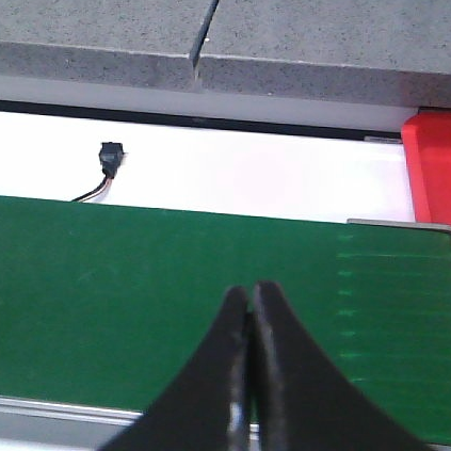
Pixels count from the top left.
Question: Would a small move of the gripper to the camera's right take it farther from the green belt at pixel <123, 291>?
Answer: yes

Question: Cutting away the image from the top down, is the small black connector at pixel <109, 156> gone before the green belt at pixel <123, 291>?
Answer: yes

